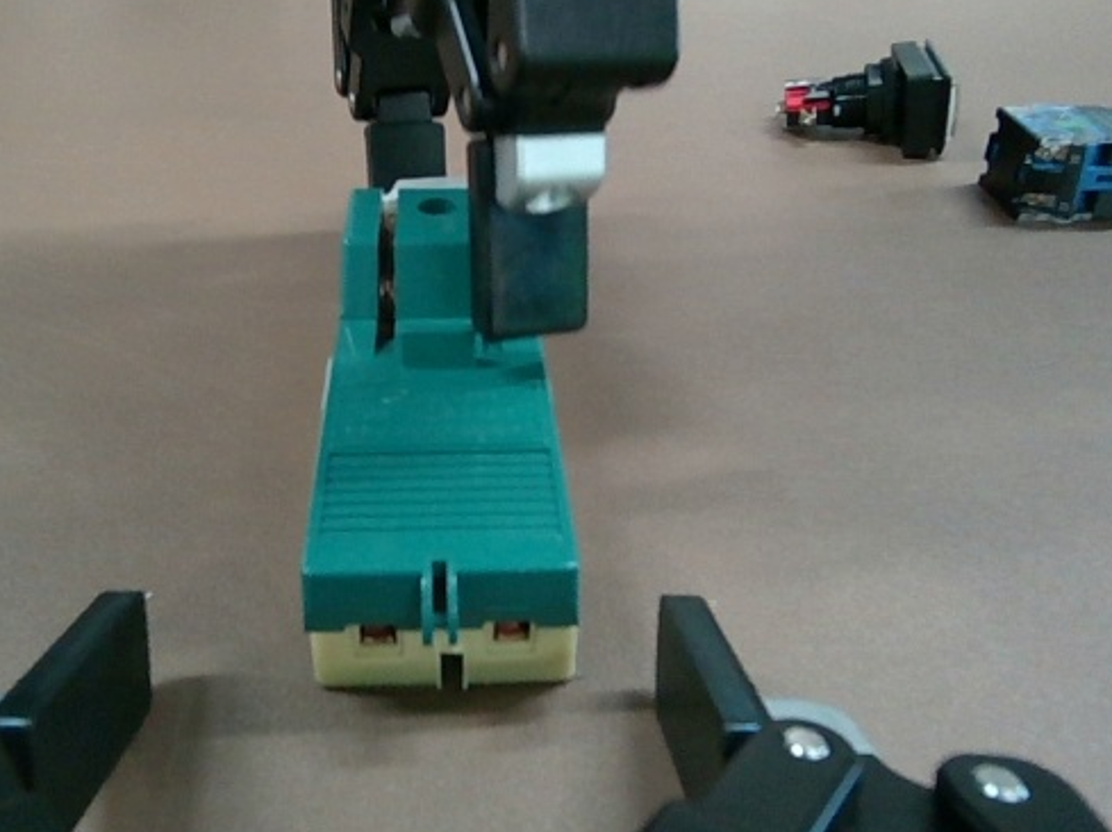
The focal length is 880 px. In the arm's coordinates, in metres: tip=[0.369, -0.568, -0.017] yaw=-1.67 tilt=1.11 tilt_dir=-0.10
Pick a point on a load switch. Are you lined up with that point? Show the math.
Load switch: at (442, 512)
Where the gripper would land if it went straight down: (404, 649)
Error right in the image ≈ 0.008 m
Error up in the image ≈ -0.002 m
Image right, in the arm's axes = (cos(yaw), sin(yaw)) = (cos(-1.67), sin(-1.67)) = (-0.099, -0.995)
Image up, in the arm's axes = (-sin(yaw), cos(yaw)) = (0.995, -0.099)
Move = error right × image right + error up × image up = 0.008 × (-0.099, -0.995) + (-0.002) × (0.995, -0.099) = (-0.003, -0.008) m
Goal = tip + move = (0.369, -0.568) + (-0.003, -0.008) = (0.366, -0.576) m
Distance to move = √((-0.003)² + (-0.008)²) = 0.009 m
Lined up (within 0.02 m)? 0.009 < 0.02, so yes
